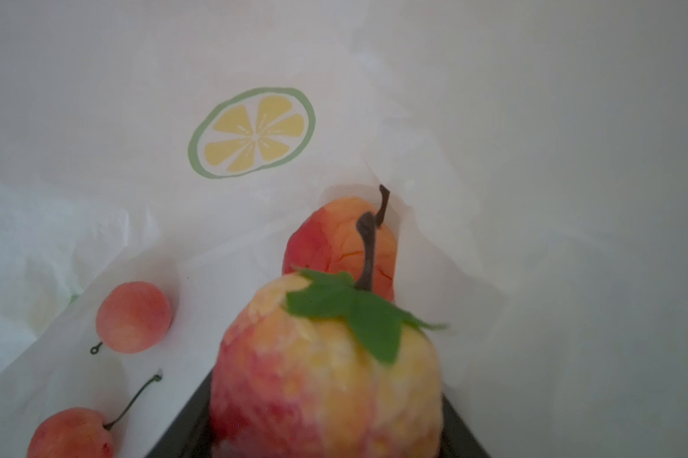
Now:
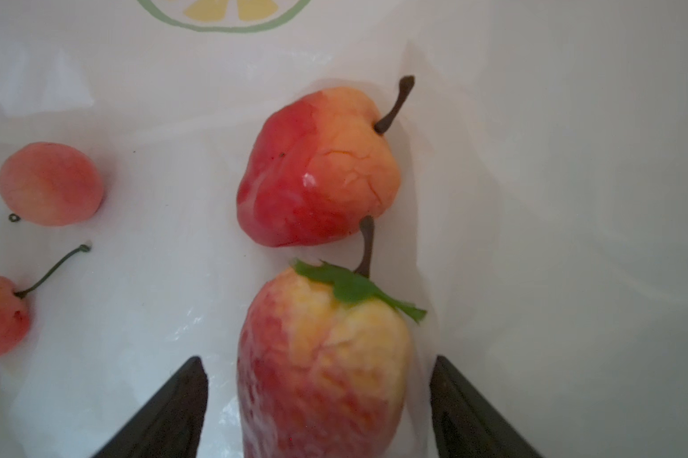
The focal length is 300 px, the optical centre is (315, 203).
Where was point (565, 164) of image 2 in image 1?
[527, 150]
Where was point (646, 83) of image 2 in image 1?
[581, 74]
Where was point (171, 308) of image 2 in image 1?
hidden
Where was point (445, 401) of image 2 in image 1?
on the gripper
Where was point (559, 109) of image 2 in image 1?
[515, 109]
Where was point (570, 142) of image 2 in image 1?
[528, 131]
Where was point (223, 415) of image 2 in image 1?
hidden
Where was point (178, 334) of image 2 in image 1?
hidden
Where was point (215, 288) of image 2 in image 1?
hidden
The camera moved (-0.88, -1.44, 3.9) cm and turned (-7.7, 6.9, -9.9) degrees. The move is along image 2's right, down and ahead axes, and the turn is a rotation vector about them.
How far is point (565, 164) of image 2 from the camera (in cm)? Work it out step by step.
Match in image 1: (527, 150)
Lens distortion: small
Without the rotation = (527, 150) rotated by (7.7, -6.9, 9.9) degrees = (490, 146)
Disparity in x = 490 - 565 = -75 px
Pixels from centre = 490 - 315 = 175 px
Depth = (focal length * move right - pixels from centre * move ahead) / disparity = (300 * (-0.88) - 175 * 3.9) / (-75) = (-264 - 682.5) / (-75) = -946.5 / (-75) = 12.6 cm
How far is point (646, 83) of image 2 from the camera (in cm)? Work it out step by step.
Match in image 1: (581, 74)
Lens distortion: small, but non-square pixels can throw off triangulation
Depth: about 12.7 cm
